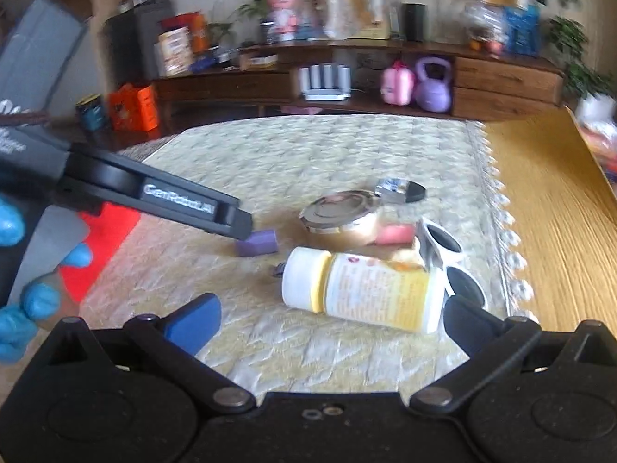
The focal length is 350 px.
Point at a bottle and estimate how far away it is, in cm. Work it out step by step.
Position in the image: (345, 286)
Edges: (357, 320), (369, 257)
Size in pixels = √((369 - 357)² + (320 - 257)²) = 64 px
True size ≈ 4.3 cm
Distance = focal length · true size / size in pixels = 350 · 4.3 / 64 = 23.5 cm
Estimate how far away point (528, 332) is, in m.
0.08
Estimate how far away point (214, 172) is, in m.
0.45
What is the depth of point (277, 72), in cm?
174.5
